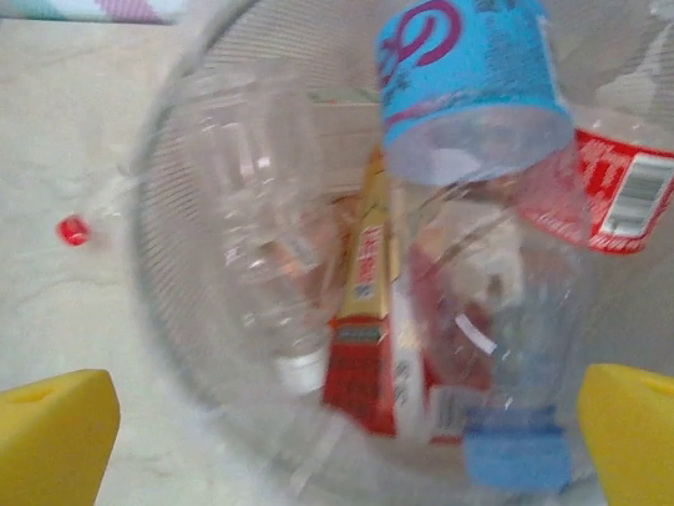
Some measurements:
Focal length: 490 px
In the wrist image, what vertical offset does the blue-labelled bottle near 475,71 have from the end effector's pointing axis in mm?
42 up
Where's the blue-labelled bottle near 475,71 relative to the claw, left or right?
right
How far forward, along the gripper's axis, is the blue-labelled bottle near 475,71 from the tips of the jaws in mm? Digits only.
95
